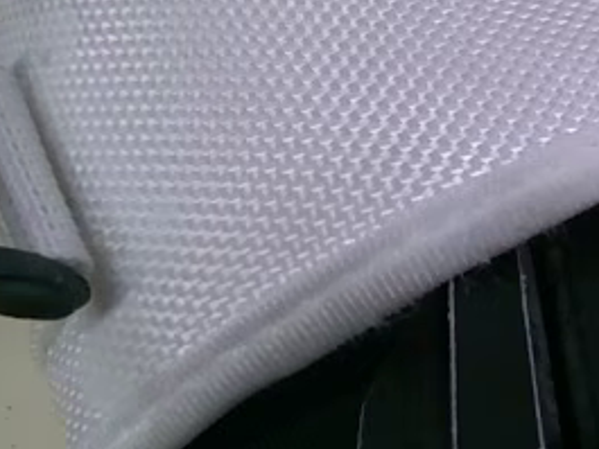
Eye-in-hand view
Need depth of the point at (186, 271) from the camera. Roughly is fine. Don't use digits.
Ninety-one millimetres.
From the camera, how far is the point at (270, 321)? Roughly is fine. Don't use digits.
Eighty-four millimetres.
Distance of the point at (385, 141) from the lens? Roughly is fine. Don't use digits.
Eighty-five millimetres.
